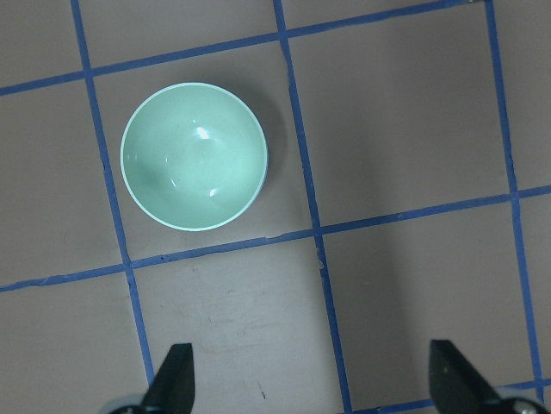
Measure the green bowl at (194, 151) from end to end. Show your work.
True span ≈ 15.2 cm
Edge pixels: (194, 83), (194, 230)
Apparent span = 230 − 83 = 147 px
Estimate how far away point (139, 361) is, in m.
0.508
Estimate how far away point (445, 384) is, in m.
0.132
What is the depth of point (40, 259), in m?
0.503
